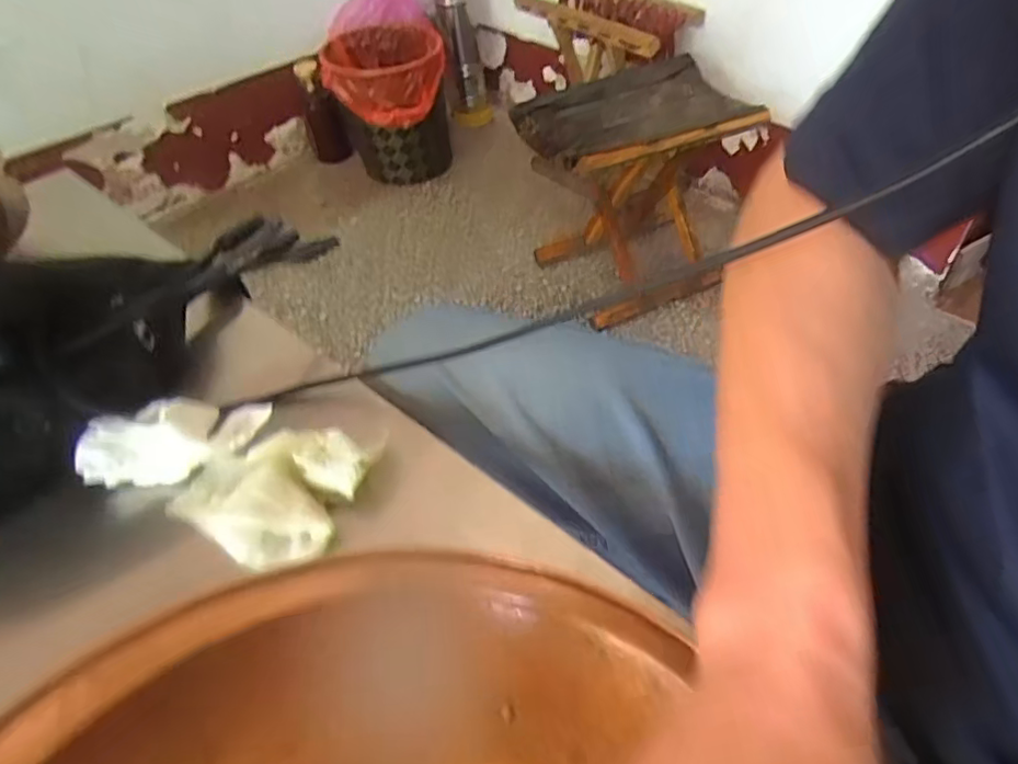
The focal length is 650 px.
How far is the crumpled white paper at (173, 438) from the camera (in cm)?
36.5
